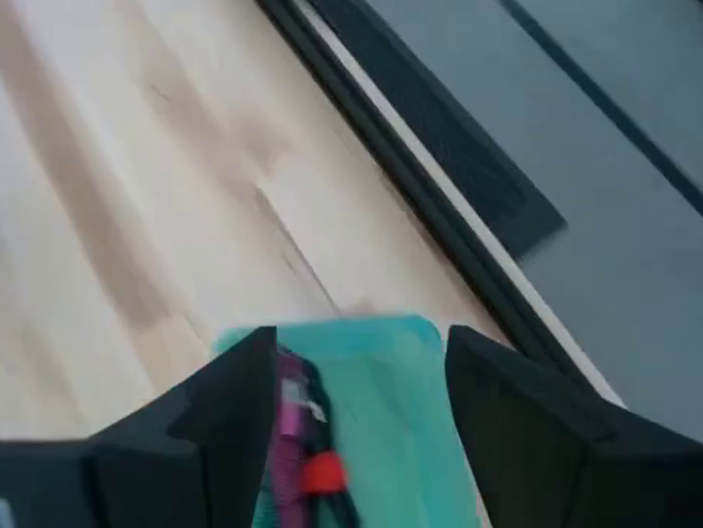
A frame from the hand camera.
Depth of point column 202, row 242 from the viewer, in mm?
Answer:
around 328 mm
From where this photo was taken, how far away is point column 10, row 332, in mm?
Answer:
around 280 mm
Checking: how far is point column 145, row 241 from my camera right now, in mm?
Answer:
around 320 mm
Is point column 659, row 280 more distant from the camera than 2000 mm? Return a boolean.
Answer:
false
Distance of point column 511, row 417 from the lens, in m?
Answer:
around 0.076 m
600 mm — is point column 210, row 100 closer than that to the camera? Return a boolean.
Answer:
true
